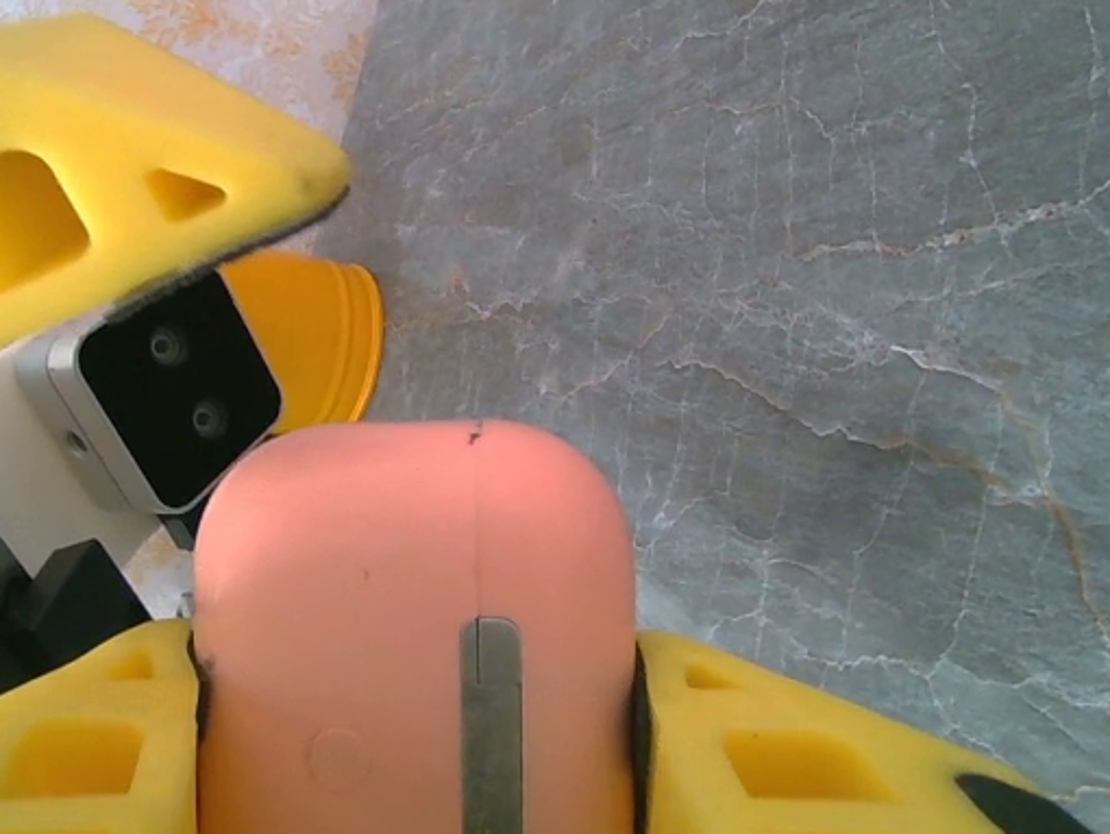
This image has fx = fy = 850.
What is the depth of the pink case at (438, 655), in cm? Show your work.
Actual size ≈ 4.0 cm
Edge pixels: (196, 655), (634, 655)
Size in the image = 634 - 196 = 438 px
Distance = focal length * actual size / size in the image = 850 * 4.0 / 438 = 7.8 cm
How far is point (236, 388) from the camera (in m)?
0.184
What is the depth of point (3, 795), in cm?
6.1
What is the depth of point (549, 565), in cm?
7.5
